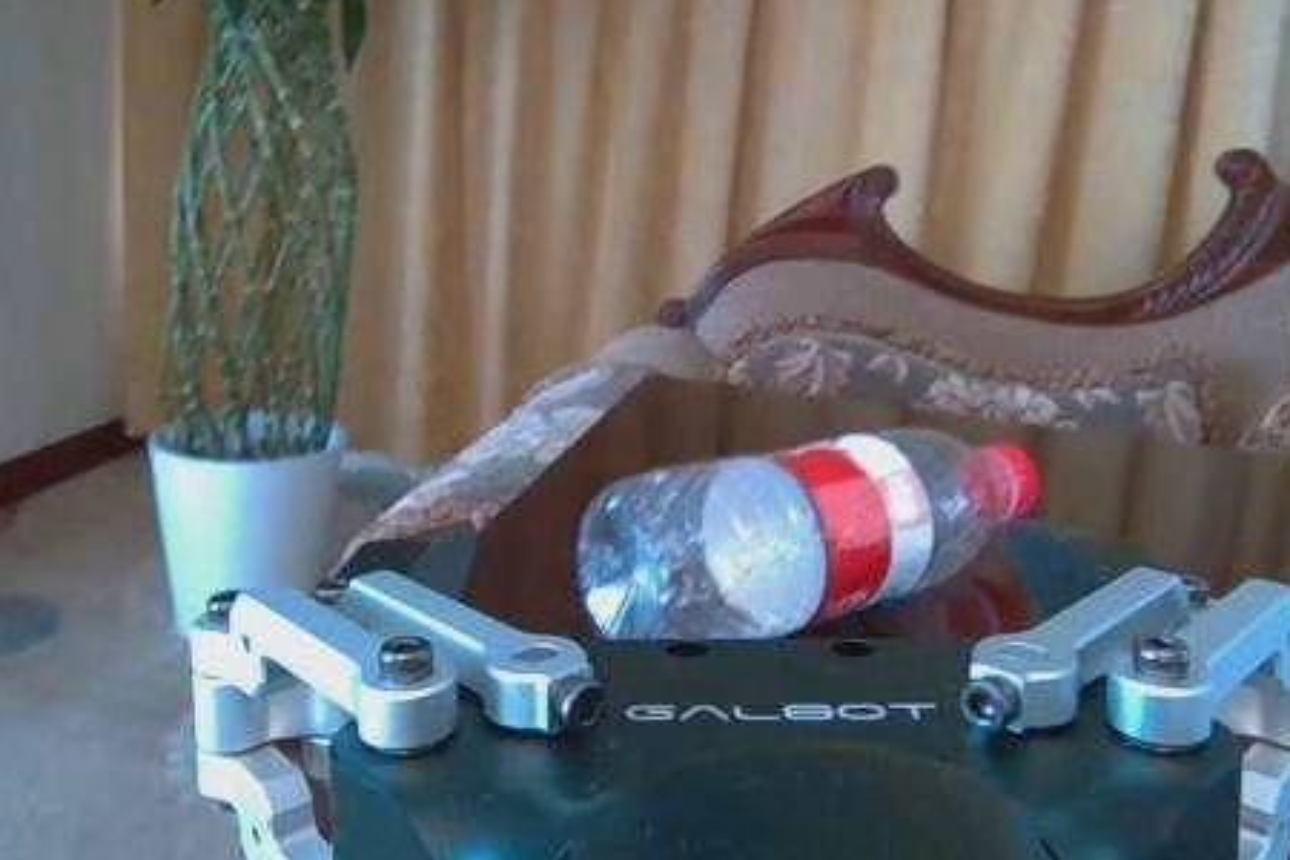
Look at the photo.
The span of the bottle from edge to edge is six centimetres.
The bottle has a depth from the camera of thirty-eight centimetres.
